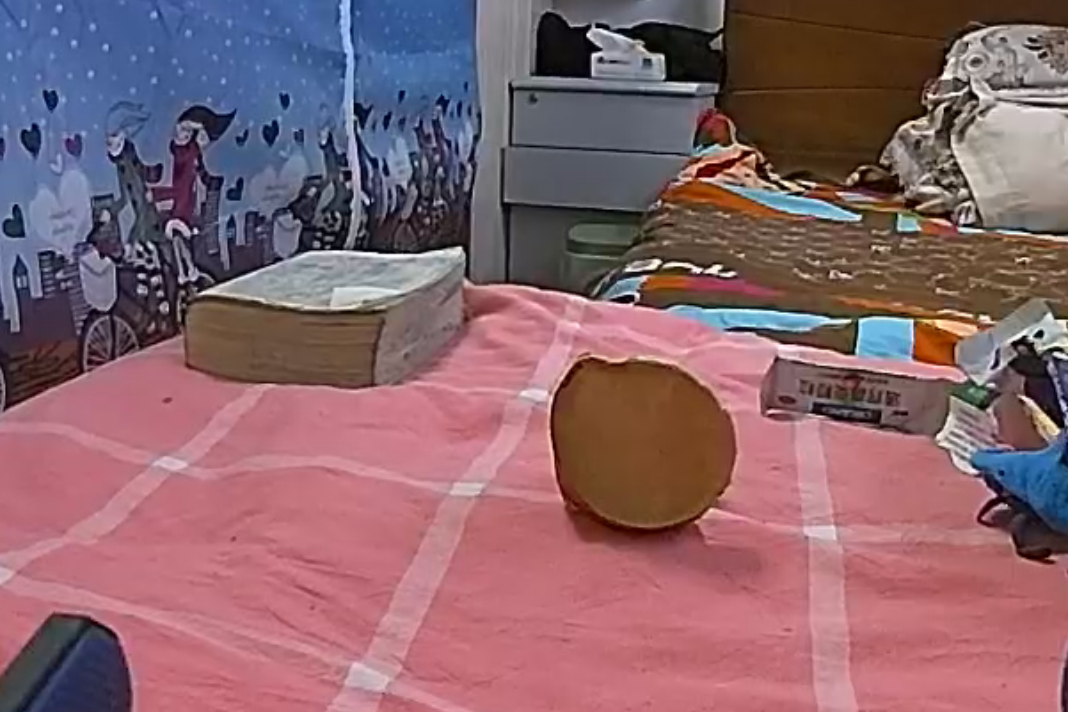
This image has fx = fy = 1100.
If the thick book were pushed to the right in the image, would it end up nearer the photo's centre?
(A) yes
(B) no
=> (A)
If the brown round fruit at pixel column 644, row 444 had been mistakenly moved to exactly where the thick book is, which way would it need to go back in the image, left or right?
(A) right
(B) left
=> (A)
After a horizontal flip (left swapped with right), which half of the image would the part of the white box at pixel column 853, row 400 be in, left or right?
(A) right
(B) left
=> (B)
